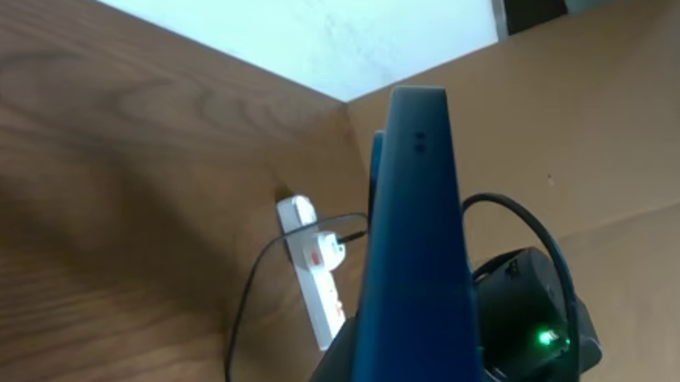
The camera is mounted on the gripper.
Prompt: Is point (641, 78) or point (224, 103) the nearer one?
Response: Point (224, 103) is closest.

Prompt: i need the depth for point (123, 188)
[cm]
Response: It's roughly 45.6 cm from the lens.

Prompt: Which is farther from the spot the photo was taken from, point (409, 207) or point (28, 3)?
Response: Point (28, 3) is deeper.

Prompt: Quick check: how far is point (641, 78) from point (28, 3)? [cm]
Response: Best guess: 91.0 cm.

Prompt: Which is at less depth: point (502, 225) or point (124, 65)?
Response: It's point (124, 65).

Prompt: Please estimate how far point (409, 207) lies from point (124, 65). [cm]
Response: I get 49.2 cm.

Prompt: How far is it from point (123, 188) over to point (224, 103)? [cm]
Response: It comes to 22.9 cm.

